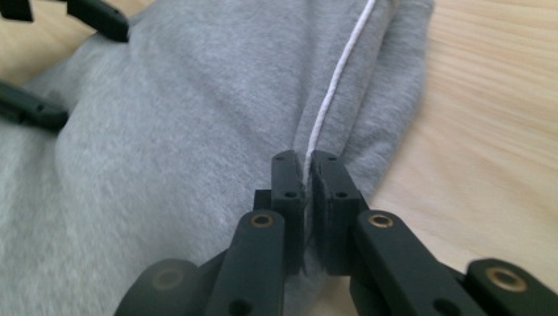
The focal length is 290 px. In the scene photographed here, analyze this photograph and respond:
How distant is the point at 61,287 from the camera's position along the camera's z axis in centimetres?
9.6

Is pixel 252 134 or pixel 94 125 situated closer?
pixel 252 134

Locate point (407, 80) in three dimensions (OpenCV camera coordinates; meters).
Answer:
(0.052, -0.031, 0.114)

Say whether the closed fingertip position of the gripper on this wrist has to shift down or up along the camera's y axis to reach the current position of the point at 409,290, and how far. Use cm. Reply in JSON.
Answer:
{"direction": "down", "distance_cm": 1.7}

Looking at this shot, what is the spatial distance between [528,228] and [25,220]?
0.654ft

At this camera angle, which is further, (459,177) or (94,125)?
(94,125)

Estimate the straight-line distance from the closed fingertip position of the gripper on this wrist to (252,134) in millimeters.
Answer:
25

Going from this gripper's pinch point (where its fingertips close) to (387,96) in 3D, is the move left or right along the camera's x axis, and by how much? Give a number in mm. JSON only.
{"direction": "right", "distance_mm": 34}

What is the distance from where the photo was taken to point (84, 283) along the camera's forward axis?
0.310ft

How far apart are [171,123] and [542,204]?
0.489 feet

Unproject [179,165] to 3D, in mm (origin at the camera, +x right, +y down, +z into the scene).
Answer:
(-40, 3, 115)

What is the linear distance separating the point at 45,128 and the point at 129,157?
0.268 ft

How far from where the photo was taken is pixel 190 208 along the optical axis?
99 mm

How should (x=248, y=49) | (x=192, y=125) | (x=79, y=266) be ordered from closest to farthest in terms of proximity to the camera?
1. (x=79, y=266)
2. (x=192, y=125)
3. (x=248, y=49)

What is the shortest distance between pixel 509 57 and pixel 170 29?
0.605 feet

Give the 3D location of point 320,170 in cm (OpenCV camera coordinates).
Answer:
(1.2, 0.4, 8.5)

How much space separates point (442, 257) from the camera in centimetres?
9.5

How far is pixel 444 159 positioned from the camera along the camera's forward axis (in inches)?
4.41

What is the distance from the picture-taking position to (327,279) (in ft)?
0.269

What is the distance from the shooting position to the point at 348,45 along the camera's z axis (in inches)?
4.75

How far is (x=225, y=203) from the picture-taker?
0.320ft

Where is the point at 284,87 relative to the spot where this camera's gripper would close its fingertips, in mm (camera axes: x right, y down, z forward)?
(-6, -38, 16)

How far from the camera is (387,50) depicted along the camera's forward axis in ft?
0.435

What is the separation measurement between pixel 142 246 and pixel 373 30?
125 mm

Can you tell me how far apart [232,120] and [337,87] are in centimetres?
4.6

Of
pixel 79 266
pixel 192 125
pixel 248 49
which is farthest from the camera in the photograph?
pixel 248 49

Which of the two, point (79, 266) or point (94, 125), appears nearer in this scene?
point (79, 266)
